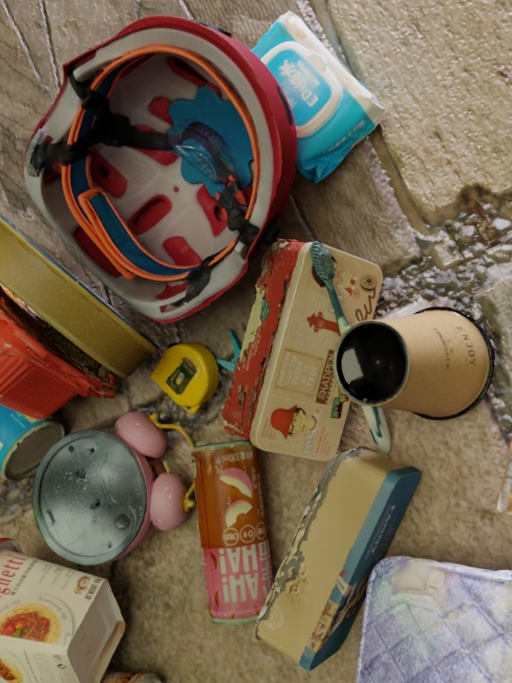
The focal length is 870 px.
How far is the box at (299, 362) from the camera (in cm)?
71.5
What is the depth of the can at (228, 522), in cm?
73.1
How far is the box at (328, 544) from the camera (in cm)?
68.8
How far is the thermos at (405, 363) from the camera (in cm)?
66.4
